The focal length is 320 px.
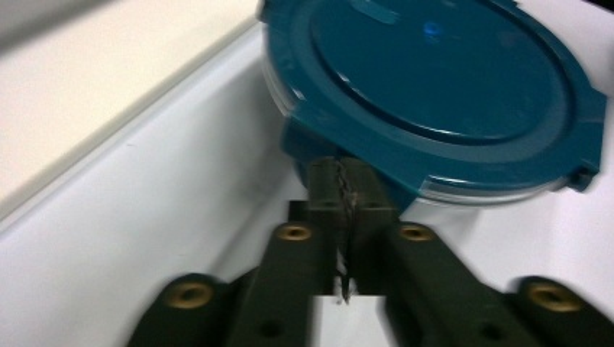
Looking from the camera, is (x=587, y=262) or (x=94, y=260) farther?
(x=587, y=262)

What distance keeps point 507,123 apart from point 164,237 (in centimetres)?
14.8

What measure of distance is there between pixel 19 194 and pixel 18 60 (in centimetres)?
8.7

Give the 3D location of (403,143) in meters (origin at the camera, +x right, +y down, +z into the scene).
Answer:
(0.030, -0.009, 0.097)

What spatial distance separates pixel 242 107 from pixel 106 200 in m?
0.089

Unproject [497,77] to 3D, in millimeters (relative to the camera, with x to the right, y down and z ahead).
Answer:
(74, -38, 122)

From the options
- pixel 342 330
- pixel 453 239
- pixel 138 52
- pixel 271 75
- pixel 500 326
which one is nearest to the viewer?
pixel 500 326

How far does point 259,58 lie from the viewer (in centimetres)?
21.9

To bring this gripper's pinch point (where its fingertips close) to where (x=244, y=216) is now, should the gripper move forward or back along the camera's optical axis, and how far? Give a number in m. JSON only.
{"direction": "forward", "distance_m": 0.043}

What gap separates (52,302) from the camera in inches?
4.97

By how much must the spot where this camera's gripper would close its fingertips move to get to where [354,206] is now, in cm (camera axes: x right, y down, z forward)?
(0.2, 0.0, -3.8)

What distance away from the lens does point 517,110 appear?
0.364 ft

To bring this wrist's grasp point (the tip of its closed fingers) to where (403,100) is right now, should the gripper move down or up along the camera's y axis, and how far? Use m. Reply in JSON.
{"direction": "up", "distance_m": 0.032}

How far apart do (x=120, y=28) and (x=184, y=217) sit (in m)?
0.135

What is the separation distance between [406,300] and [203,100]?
16.9cm

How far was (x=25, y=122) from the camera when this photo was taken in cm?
15.2

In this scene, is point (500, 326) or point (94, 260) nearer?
point (500, 326)

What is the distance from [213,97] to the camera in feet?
0.638

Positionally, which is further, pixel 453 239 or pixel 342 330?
pixel 453 239

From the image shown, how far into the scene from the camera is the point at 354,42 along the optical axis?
0.119 metres

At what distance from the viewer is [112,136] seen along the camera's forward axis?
0.539 feet

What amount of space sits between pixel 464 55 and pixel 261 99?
11.8 cm

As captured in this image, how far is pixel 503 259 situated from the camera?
16.3 centimetres

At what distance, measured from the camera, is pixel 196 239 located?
0.485ft

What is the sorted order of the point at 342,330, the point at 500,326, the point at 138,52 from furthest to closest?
the point at 138,52 → the point at 342,330 → the point at 500,326

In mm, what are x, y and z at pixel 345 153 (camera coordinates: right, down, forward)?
(11, -6, 94)

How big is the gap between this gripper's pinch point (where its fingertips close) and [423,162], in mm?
34
